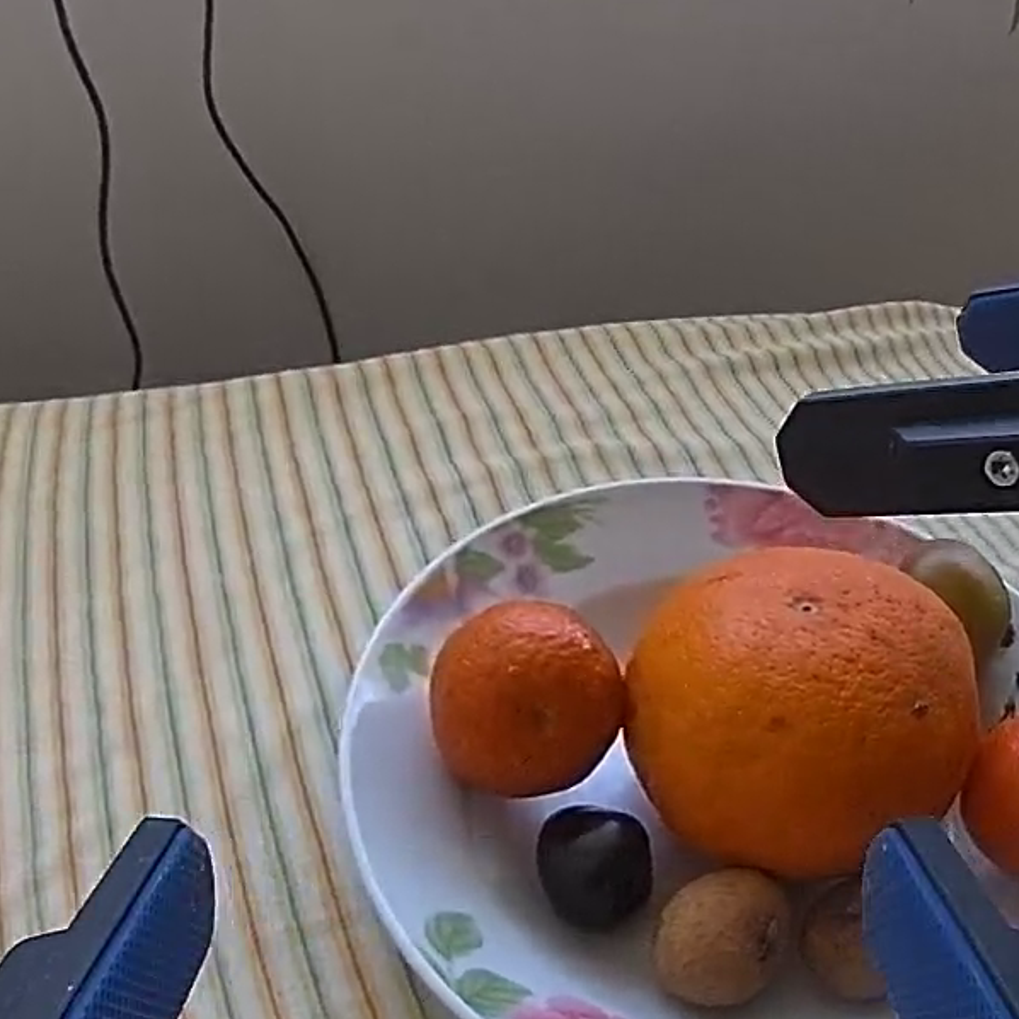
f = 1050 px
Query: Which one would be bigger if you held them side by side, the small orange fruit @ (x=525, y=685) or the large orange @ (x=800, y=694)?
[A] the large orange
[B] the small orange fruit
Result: [A] the large orange
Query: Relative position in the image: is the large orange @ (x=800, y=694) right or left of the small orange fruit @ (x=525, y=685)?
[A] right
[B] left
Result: [A] right
